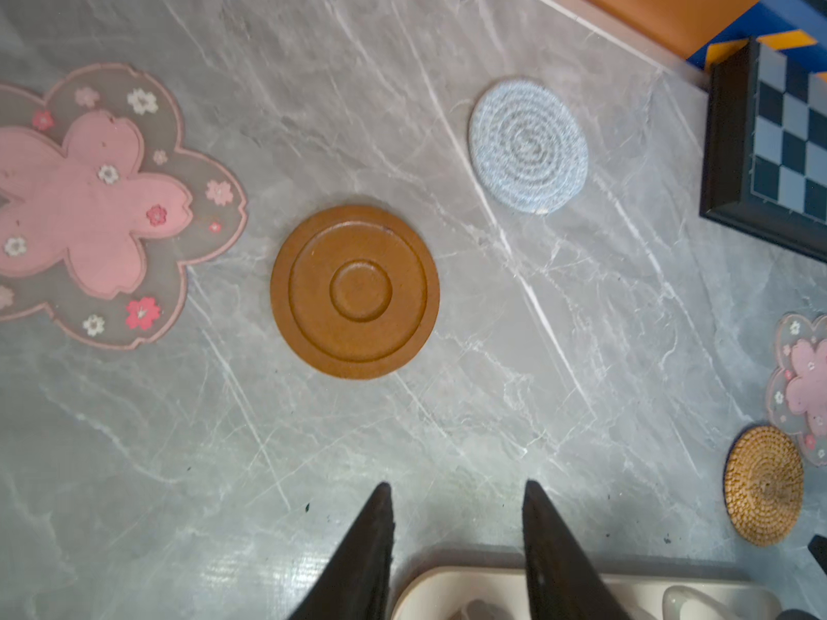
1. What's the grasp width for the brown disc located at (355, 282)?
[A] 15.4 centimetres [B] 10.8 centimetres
[B] 10.8 centimetres
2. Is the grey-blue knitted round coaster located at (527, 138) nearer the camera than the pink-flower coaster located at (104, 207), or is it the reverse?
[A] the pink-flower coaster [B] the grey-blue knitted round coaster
[A] the pink-flower coaster
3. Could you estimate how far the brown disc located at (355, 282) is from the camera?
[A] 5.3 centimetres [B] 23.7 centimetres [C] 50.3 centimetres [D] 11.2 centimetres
[B] 23.7 centimetres
